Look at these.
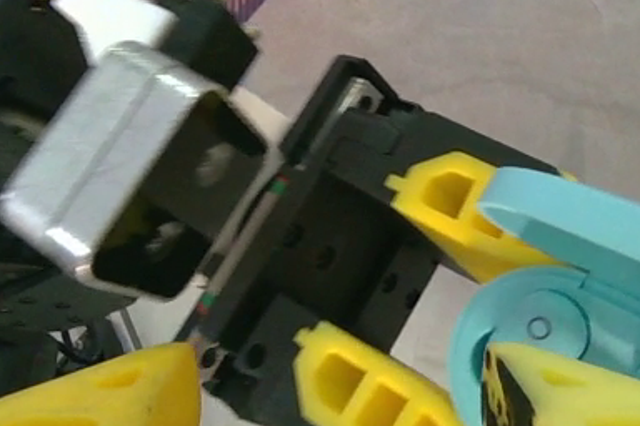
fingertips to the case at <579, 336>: 0.054 m.
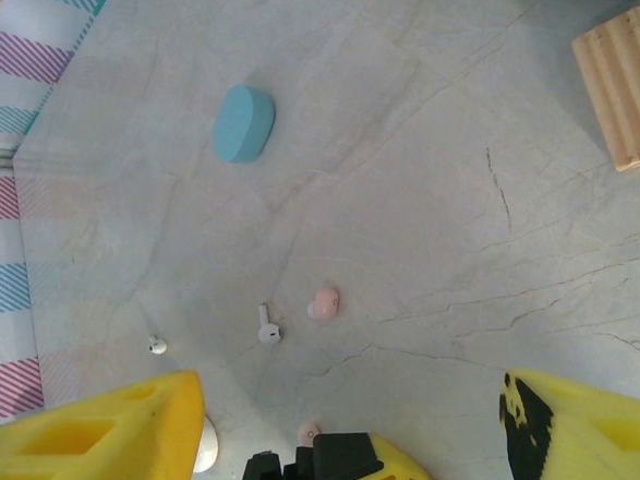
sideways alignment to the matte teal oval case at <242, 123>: Left: 0.076 m.
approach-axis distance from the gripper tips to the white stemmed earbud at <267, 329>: 0.188 m.
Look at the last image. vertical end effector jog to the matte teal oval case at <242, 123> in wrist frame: Up: 0.005 m.
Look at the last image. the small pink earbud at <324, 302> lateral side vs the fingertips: Left.
